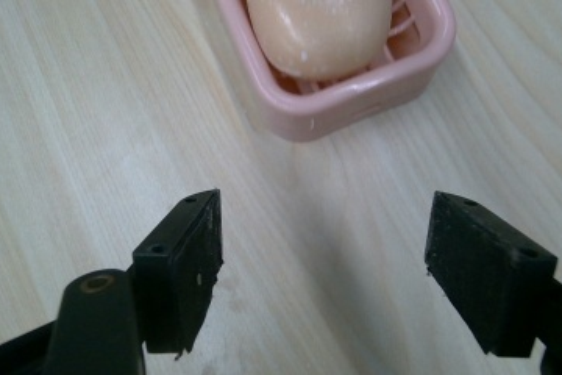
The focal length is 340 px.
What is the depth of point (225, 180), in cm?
16.1
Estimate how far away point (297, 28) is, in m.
0.12
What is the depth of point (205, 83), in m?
0.17
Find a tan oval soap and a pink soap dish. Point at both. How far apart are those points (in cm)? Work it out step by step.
Tan oval soap: pixel (320, 35), depth: about 12.4 cm
Pink soap dish: pixel (300, 108), depth: about 12.9 cm
Difference in the image plane: about 2.7 cm
Depth difference = 12.9 - 12.4 = 0.5 cm
Total distance = sqrt(difference in the image plane^2 + depth difference^2) = sqrt(2.7^2 + 0.5^2) = 2.7 cm
